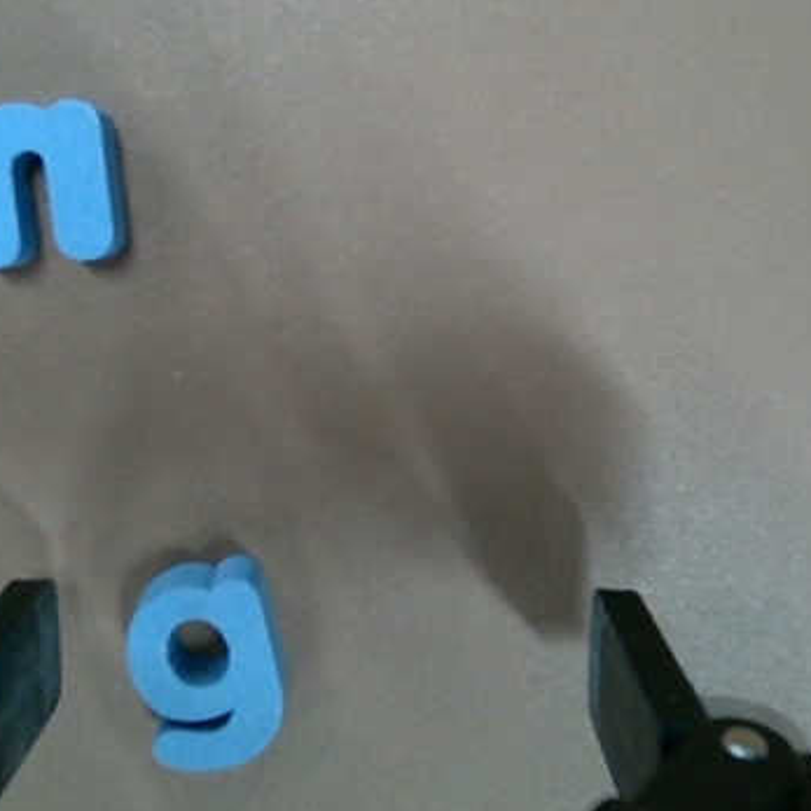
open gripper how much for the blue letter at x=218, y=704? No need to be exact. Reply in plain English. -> For the blue letter at x=218, y=704, the width is 2 centimeters.
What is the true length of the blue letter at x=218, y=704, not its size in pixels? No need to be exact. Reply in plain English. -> The length of the blue letter at x=218, y=704 is about 3 centimeters.
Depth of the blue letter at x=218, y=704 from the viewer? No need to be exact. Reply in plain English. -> The blue letter at x=218, y=704 lies at roughly 15 centimeters from the camera.
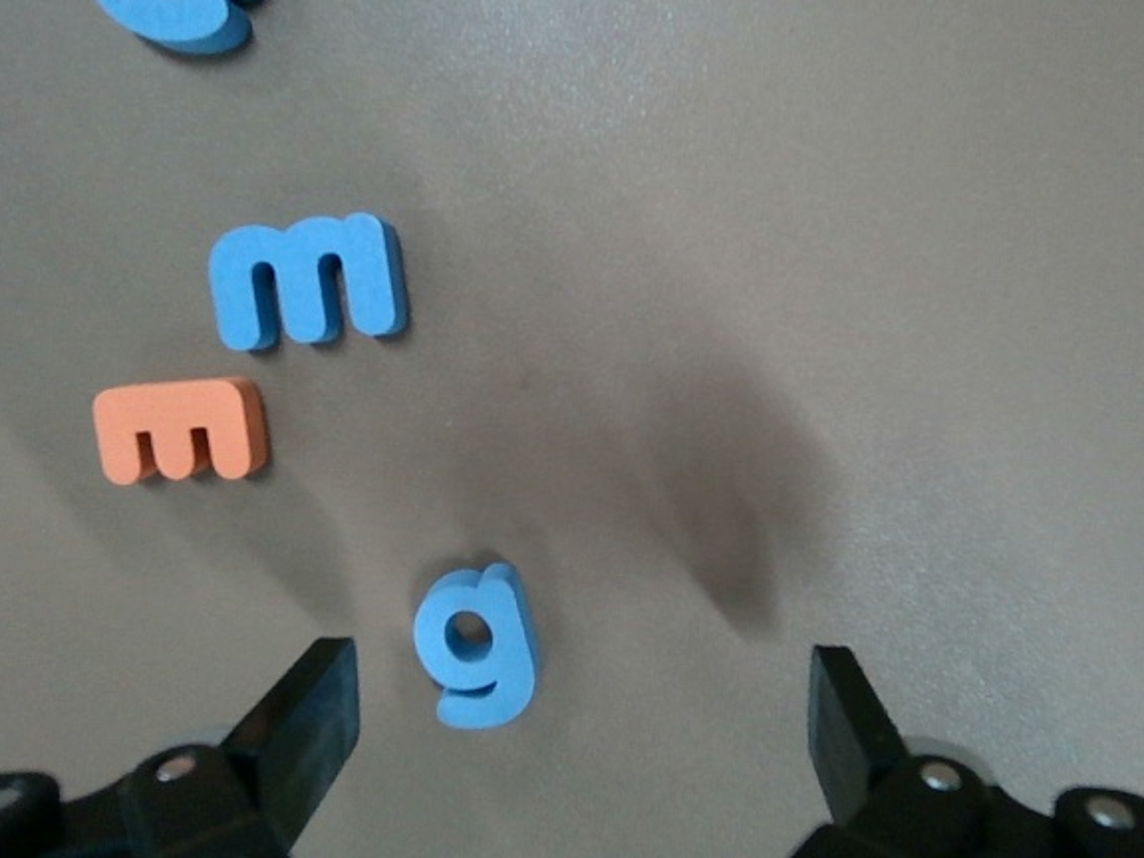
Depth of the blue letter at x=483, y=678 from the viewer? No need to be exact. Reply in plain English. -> The blue letter at x=483, y=678 lies at roughly 16 centimeters from the camera.
